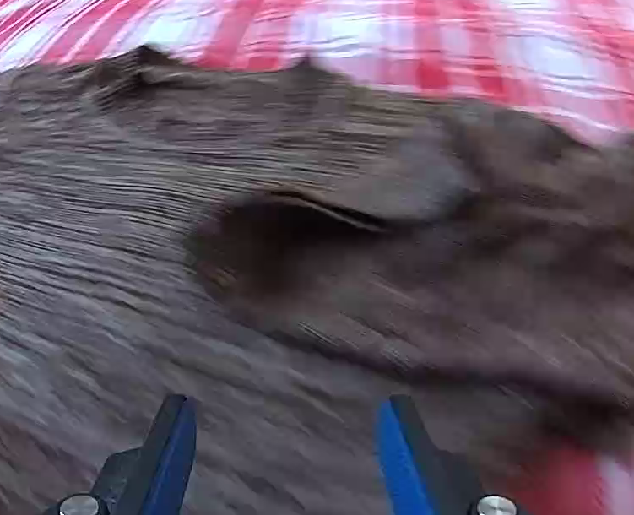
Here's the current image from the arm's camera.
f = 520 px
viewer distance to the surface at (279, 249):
21.3 centimeters.
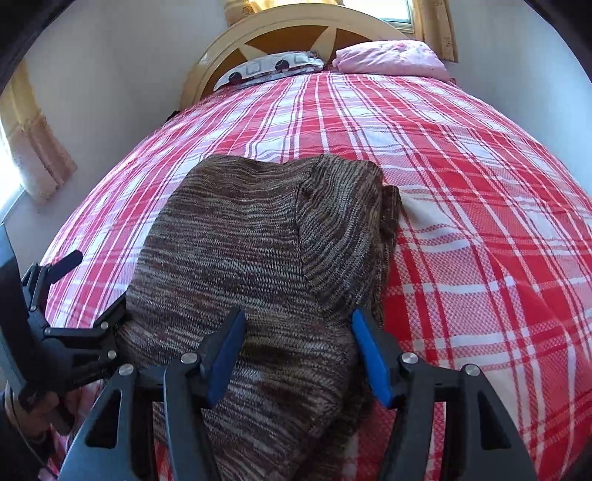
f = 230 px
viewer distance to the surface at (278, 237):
14.4 centimeters.
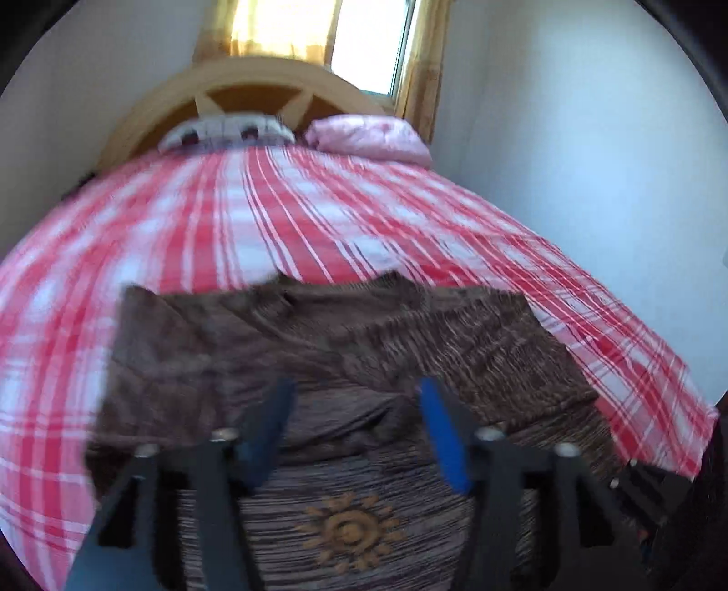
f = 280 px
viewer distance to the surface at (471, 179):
197.3 centimeters.
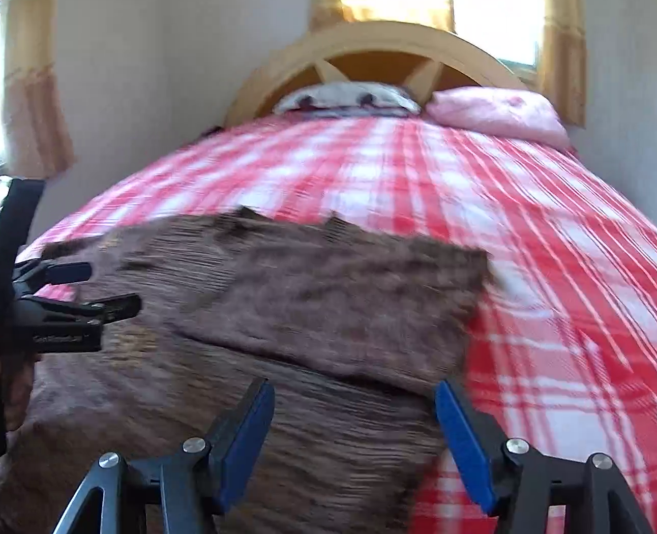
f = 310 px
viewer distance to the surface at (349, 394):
16.2 centimeters.
